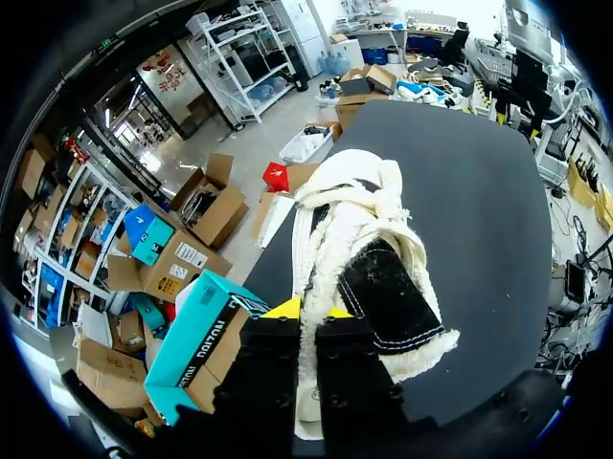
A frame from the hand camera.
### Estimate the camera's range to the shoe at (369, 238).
About 0.1 m.

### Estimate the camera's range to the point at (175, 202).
About 1.5 m.

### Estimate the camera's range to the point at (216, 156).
About 1.6 m.

